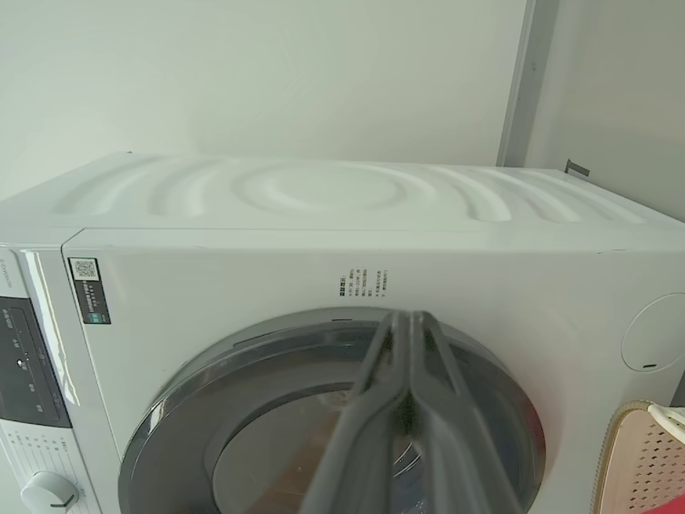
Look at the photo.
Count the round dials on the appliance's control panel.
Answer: One dial
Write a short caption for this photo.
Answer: A gripper reaches toward a white front-loading washing machine standing against a pale wall.
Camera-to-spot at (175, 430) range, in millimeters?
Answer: Approximately 423 millimetres
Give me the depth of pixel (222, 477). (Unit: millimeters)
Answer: Approximately 487 millimetres
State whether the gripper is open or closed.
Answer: Closed
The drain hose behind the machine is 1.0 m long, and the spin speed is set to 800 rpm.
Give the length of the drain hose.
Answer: The drain hose is 1.0 m long.
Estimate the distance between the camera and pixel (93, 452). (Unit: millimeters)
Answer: Approximately 479 millimetres
